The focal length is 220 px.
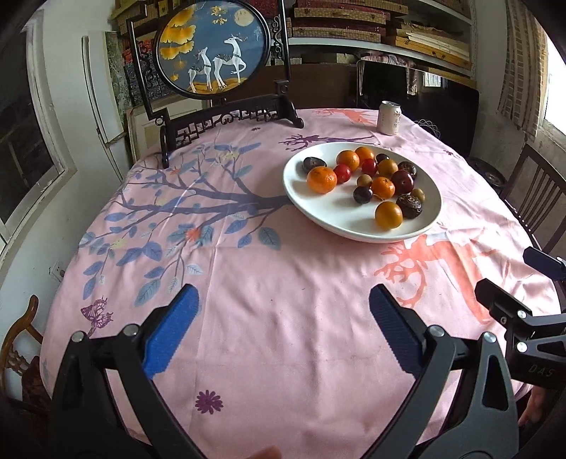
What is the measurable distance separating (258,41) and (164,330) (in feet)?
2.064

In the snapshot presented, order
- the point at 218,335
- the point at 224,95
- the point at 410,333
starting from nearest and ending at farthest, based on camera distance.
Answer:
the point at 410,333 < the point at 218,335 < the point at 224,95

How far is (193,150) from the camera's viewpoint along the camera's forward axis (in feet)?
1.625

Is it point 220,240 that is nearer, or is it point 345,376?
point 345,376

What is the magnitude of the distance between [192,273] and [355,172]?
1.007 ft

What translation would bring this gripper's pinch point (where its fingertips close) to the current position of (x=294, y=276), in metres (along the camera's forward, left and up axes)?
(0.107, -0.013, -0.023)

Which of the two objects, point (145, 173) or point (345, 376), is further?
point (145, 173)

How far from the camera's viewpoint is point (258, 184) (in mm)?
363

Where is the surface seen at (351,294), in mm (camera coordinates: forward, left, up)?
(215, -72, -75)

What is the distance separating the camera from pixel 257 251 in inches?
10.38

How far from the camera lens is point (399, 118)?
479 mm

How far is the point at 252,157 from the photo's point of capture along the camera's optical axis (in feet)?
1.410

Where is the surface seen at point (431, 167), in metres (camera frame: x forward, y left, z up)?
(0.386, -0.325, 0.124)

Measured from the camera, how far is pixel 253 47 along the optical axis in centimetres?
42.6

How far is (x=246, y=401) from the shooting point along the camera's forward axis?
0.140 meters

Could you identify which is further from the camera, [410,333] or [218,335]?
[218,335]

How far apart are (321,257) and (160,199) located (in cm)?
31.4

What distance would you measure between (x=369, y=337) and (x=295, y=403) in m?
0.094

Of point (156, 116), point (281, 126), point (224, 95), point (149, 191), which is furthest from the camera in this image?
point (281, 126)

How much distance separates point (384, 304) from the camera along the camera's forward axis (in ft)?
0.308

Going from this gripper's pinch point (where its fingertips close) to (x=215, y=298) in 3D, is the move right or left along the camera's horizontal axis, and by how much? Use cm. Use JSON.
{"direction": "left", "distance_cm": 7.4}

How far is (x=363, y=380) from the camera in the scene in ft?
0.482

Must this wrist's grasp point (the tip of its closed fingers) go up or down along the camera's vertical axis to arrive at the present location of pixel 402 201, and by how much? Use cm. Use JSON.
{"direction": "up", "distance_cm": 6.8}

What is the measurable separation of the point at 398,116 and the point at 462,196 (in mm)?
291

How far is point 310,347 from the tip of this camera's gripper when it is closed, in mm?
96

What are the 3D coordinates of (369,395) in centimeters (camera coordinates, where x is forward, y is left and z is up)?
(13.5, -7.6, -15.1)

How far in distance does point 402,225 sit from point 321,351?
19.9 centimetres
